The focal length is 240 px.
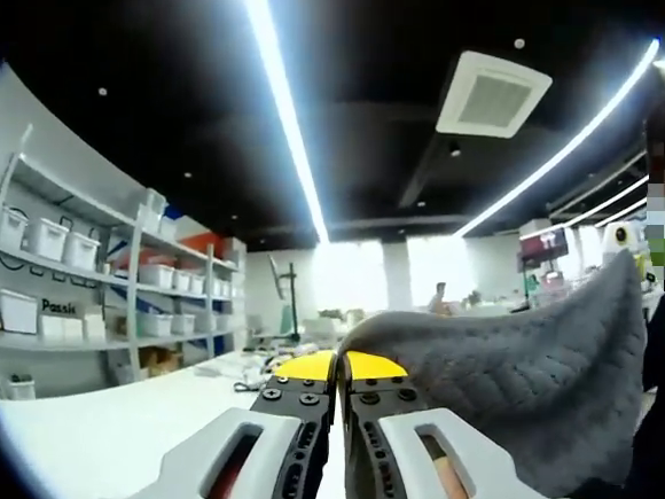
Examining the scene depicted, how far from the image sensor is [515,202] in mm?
4140

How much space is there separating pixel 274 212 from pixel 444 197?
300.5cm

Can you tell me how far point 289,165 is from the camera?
2.90 meters

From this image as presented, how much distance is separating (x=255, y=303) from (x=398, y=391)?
5639 mm

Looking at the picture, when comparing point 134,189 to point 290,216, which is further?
point 290,216

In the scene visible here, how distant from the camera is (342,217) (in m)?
4.66

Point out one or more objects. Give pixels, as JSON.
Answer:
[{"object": "grey towel", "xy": [514, 366]}, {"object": "white table", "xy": [90, 435]}]

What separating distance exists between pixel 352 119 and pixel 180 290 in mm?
2715

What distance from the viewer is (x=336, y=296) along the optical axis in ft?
18.54

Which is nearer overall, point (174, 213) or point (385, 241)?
point (174, 213)

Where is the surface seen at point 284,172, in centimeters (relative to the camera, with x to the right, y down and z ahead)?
(-62.3, -100.0, 302.7)

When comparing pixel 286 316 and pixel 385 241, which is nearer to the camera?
pixel 286 316

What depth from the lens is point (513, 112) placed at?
1.48 meters

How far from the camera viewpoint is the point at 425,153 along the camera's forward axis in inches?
104.32

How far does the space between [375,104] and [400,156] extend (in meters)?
0.97

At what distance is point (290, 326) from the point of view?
1.95 metres

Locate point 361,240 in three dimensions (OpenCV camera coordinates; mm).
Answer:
(726, -228, 6026)

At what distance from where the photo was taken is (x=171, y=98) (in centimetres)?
150.6
